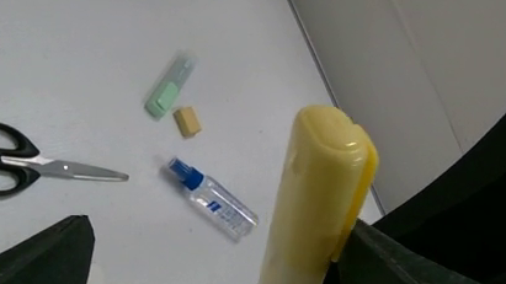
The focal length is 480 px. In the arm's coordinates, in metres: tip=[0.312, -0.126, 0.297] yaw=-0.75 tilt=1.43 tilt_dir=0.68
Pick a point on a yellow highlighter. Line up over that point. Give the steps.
Yellow highlighter: at (330, 166)
Going straight down, the gripper lands at: (212, 225)
Gap right in the picture ≈ -0.010 m (measured parallel to the ground, though from here the point appears right of the landing spot)
Gap up in the picture ≈ -0.004 m
Picture right, in the arm's axes = (cos(yaw), sin(yaw)) = (cos(-0.75), sin(-0.75)) = (0.732, -0.682)
Picture up, in the arm's axes = (-sin(yaw), cos(yaw)) = (0.682, 0.732)
Move = gap right × picture right + gap up × picture up = -0.010 × (0.732, -0.682) + (-0.004) × (0.682, 0.732) = (-0.010, 0.004) m
Target = tip + move = (0.312, -0.126) + (-0.010, 0.004) = (0.302, -0.122) m
Distance to move = √((-0.010)² + 0.004²) = 0.011 m
Lined up before moving (within 0.02 m)? 0.011 < 0.02, so yes
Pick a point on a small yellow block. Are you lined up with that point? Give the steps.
Small yellow block: at (185, 116)
Going straight down, the gripper lands at: (212, 225)
Gap right in the picture ≈ 0.192 m (measured parallel to the ground, though from here the point appears left of the landing spot)
Gap up in the picture ≈ 0.268 m
Picture right, in the arm's axes = (cos(yaw), sin(yaw)) = (cos(-0.75), sin(-0.75)) = (0.732, -0.682)
Picture up, in the arm's axes = (-sin(yaw), cos(yaw)) = (0.682, 0.732)
Move = gap right × picture right + gap up × picture up = 0.192 × (0.732, -0.682) + 0.268 × (0.682, 0.732) = (0.323, 0.065) m
Target = tip + move = (0.312, -0.126) + (0.323, 0.065) = (0.635, -0.061) m
Distance to move = √(0.323² + 0.065²) = 0.329 m
Lined up (within 0.02 m)? 0.329 ≥ 0.02, so no
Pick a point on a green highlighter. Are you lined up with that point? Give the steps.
Green highlighter: at (163, 97)
Going straight down, the gripper lands at: (212, 225)
Gap right in the picture ≈ 0.158 m (measured parallel to the ground, though from here the point appears left of the landing spot)
Gap up in the picture ≈ 0.276 m
Picture right, in the arm's axes = (cos(yaw), sin(yaw)) = (cos(-0.75), sin(-0.75)) = (0.732, -0.682)
Picture up, in the arm's axes = (-sin(yaw), cos(yaw)) = (0.682, 0.732)
Move = gap right × picture right + gap up × picture up = 0.158 × (0.732, -0.682) + 0.276 × (0.682, 0.732) = (0.304, 0.094) m
Target = tip + move = (0.312, -0.126) + (0.304, 0.094) = (0.616, -0.032) m
Distance to move = √(0.304² + 0.094²) = 0.318 m
Lined up (within 0.02 m)? 0.318 ≥ 0.02, so no
